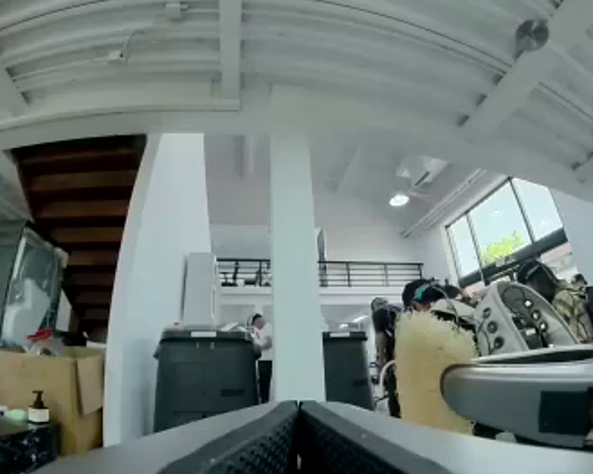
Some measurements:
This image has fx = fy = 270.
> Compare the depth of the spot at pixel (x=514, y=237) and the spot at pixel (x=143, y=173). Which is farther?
the spot at pixel (x=514, y=237)
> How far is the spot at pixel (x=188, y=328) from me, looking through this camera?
roughly 4.6 ft
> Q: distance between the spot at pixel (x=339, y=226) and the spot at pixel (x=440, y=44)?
roughly 13.6 ft
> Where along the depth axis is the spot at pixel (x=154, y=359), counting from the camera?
roughly 5.4 ft
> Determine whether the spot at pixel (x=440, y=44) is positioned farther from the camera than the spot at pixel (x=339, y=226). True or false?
false
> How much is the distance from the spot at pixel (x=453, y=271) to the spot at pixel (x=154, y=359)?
roughly 19.4 ft
